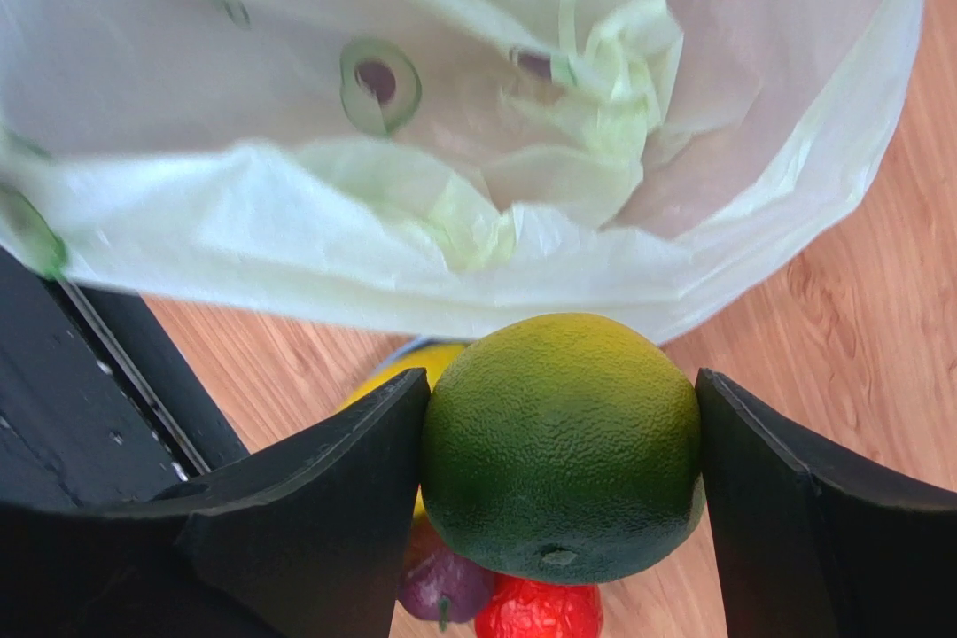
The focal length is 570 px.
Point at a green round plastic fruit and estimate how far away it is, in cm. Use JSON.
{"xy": [562, 465], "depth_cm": 11.2}
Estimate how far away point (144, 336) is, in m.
0.330
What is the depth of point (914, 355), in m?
0.390
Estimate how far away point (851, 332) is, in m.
0.380
